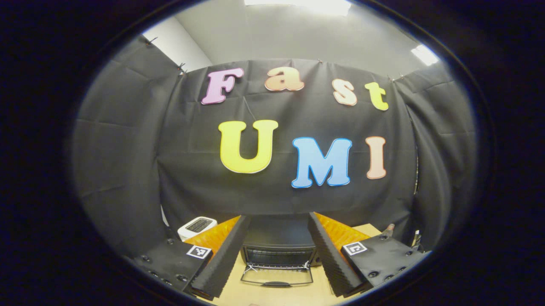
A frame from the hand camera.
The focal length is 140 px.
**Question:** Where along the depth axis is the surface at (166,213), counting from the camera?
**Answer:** about 29.2 inches

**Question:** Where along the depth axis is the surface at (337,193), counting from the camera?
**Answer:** about 28.7 inches

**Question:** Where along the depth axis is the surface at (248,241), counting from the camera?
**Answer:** about 16.5 inches

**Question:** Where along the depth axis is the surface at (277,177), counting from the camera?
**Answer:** about 29.8 inches

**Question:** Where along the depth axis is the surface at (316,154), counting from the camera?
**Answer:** about 29.7 inches

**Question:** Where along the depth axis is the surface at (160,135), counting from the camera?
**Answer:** about 29.8 inches

